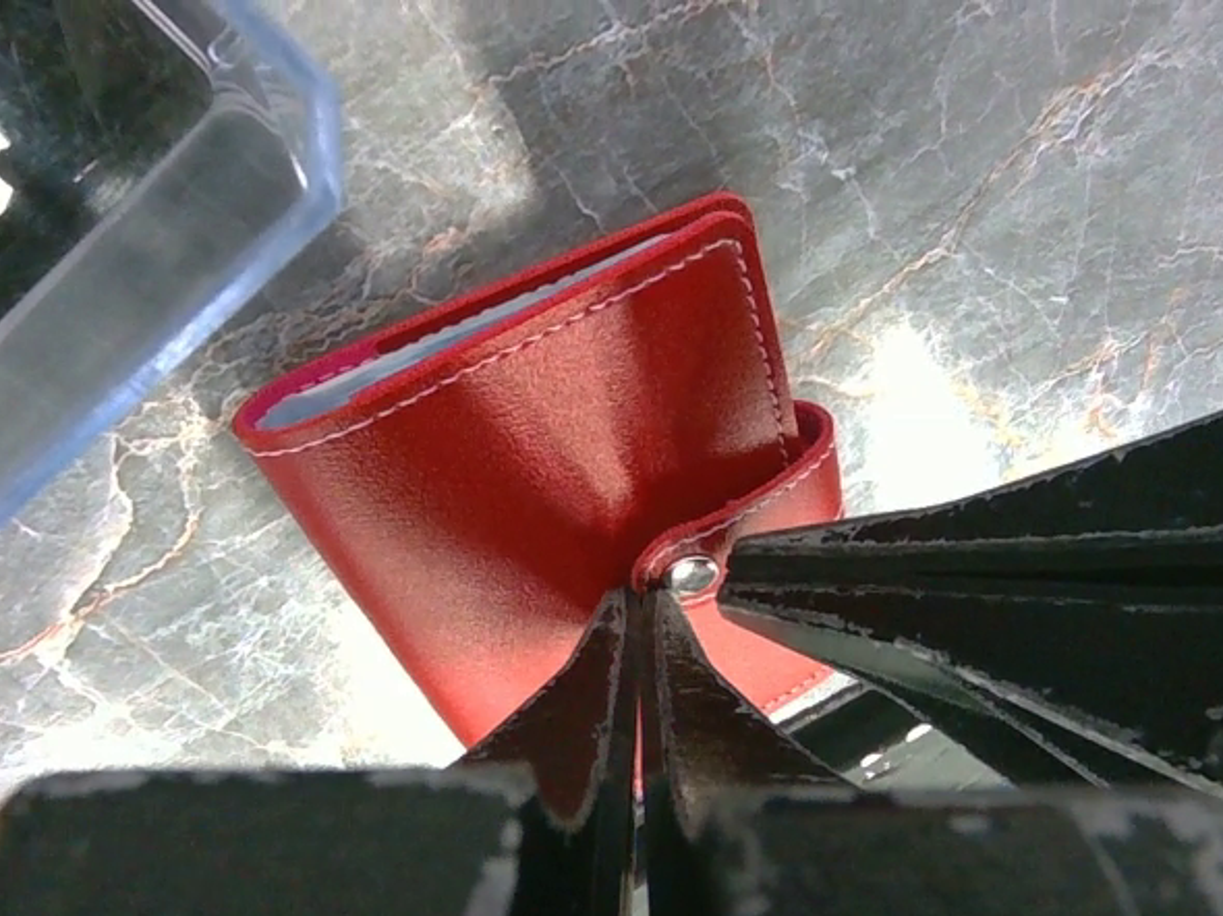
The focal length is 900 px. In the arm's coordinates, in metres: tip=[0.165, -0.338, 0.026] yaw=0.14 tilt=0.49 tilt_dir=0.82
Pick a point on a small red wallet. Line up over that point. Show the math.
Small red wallet: at (531, 450)
Spot straight below the gripper: (600, 548)
Offset right in the picture ≈ -0.015 m
Offset up in the picture ≈ 0.033 m
Picture right, in the arm's axes = (cos(yaw), sin(yaw)) = (cos(0.14), sin(0.14)) = (0.990, 0.140)
Picture up, in the arm's axes = (-sin(yaw), cos(yaw)) = (-0.140, 0.990)
Move = offset right × picture right + offset up × picture up = -0.015 × (0.990, 0.140) + 0.033 × (-0.140, 0.990) = (-0.019, 0.031) m
Target = tip + move = (0.165, -0.338) + (-0.019, 0.031) = (0.146, -0.307) m
Distance to move = √((-0.019)² + 0.031²) = 0.036 m
Lined up before the move (within 0.02 m)? 0.036 ≥ 0.02, so no
